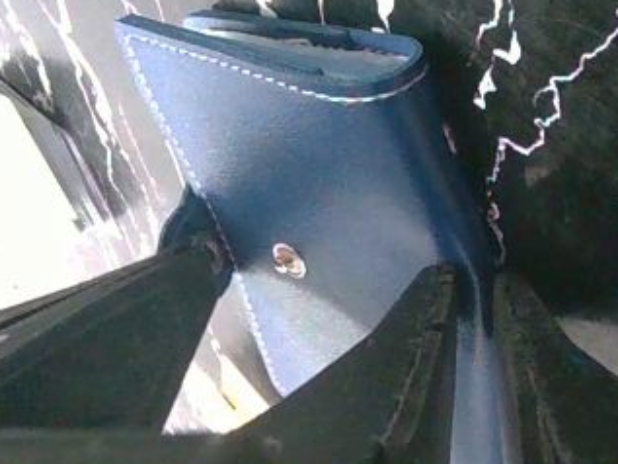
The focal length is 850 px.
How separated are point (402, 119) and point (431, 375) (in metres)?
0.043

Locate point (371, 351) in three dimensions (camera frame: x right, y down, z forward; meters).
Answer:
(0.008, 0.014, 0.104)

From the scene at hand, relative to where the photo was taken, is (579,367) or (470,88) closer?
(579,367)

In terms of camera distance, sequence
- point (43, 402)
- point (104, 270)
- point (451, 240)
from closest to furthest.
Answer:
point (451, 240)
point (43, 402)
point (104, 270)

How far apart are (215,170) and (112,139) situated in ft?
0.458

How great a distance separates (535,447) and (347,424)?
1.8 centimetres

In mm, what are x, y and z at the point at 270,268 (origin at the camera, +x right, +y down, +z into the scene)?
(-7, 8, 185)

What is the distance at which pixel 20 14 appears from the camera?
1.012 feet

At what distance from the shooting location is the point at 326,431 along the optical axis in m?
0.079

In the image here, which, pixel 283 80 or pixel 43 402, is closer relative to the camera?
pixel 283 80

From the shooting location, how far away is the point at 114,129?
29.6 centimetres

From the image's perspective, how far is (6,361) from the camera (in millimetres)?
154

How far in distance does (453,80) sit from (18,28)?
23.5cm

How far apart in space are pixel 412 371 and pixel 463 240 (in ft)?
0.155

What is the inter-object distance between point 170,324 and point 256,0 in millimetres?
67

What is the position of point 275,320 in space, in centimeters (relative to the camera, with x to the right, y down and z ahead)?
(-0.7, 2.0, 20.0)

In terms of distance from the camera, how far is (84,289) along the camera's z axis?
17.6 centimetres

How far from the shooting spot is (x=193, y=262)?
0.183 metres

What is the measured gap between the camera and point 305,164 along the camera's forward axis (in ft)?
0.486

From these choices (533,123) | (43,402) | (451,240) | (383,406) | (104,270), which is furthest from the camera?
(104,270)

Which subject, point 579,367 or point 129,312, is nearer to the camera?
point 579,367

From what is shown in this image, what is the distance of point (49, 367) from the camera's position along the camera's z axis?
159 millimetres

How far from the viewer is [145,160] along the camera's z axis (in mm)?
286
